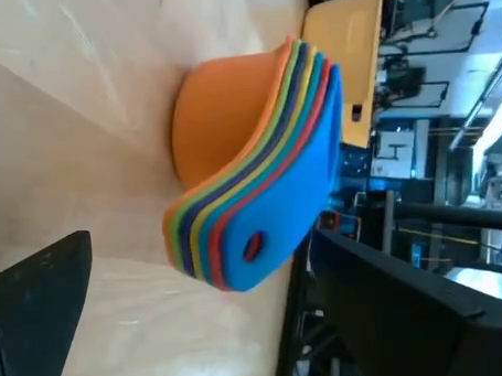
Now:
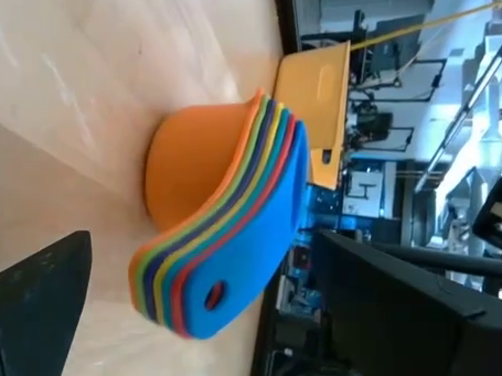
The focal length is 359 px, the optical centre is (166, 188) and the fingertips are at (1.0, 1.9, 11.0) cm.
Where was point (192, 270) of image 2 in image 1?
[228, 222]
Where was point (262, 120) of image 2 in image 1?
[294, 65]
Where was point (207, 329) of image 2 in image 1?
[247, 281]
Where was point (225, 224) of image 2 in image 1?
[260, 174]
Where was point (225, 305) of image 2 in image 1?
[264, 257]
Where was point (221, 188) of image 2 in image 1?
[254, 137]
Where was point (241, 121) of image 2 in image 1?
[270, 69]
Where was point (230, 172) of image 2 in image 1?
[263, 120]
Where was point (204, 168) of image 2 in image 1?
[234, 119]
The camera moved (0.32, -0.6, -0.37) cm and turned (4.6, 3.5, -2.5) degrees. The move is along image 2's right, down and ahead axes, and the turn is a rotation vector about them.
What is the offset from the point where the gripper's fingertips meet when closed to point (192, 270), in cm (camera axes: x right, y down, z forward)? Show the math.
Same point in image 1: (228, 222)
Lens distortion: small
Without the rotation = (228, 222) rotated by (-4.6, -3.5, 2.5) degrees = (204, 253)
Parallax in y = 253 − 270 = -17 px
Pixels from centre = 253 − 188 = 65 px
Depth = (focal length × move down − pixels from centre × move ahead) / parallax = (359 × (-0.6) − 65 × (-0.37)) / (-17) = (-215.4 − (-24.05)) / (-17) = -191.35 / (-17) = 11.3 cm
Right of the camera = (x − centre x) × depth / focal length = (192 − 166) × 11.3 / 359 = 0.8 cm
Down from the camera = (y − centre y) × depth / focal length = (270 − 188) × 11.3 / 359 = 2.6 cm
Offset = (right, down, depth) − fingertips = (0.8, 2.6, 11.3) − (1.0, 1.9, 11.0) = (-0.2, 0.7, 0.3) cm
Between the fingers? yes
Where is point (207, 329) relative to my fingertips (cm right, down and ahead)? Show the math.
Same point in image 1: (247, 281)
Lens distortion: small
Without the rotation = (247, 281) rotated by (-4.6, -3.5, 2.5) degrees = (221, 314)
Parallax in y = 314 − 329 = -15 px
Pixels from centre = 314 − 188 = 126 px
Depth = (focal length × move down − pixels from centre × move ahead) / parallax = (359 × (-0.6) − 126 × (-0.37)) / (-15) = (-215.4 − (-46.62)) / (-15) = -168.78 / (-15) = 11.3 cm
Right of the camera = (x − centre x) × depth / focal length = (207 − 166) × 11.3 / 359 = 1.3 cm
Down from the camera = (y − centre y) × depth / focal length = (329 − 188) × 11.3 / 359 = 4.4 cm
Offset = (right, down, depth) − fingertips = (1.3, 4.4, 11.3) − (1.0, 1.9, 11.0) = (0.3, 2.5, 0.3) cm
Between the fingers? no
